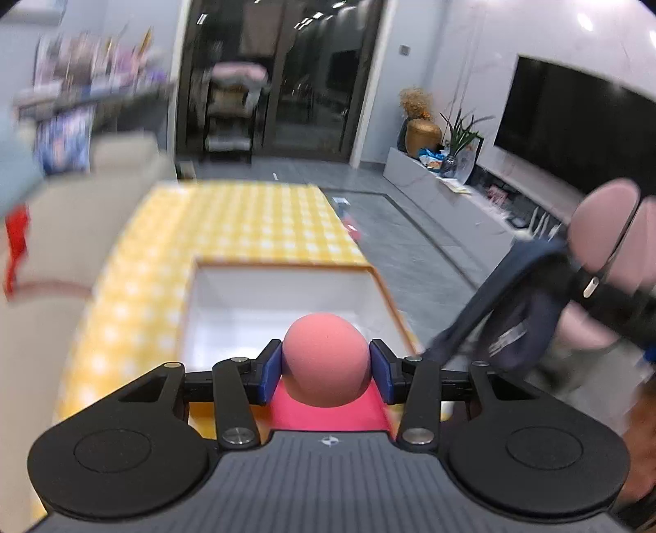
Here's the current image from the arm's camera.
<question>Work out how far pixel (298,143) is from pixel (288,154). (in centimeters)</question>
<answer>Close to 17 cm.</answer>
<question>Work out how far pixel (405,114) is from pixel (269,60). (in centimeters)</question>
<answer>Close to 132 cm.</answer>
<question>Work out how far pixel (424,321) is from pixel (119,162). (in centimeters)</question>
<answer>Close to 146 cm.</answer>
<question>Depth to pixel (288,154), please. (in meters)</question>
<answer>It's about 2.71 m away.</answer>
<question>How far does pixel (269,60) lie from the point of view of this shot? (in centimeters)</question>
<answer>It's about 212 cm away.</answer>
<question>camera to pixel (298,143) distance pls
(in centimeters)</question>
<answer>278 cm, roughly.</answer>
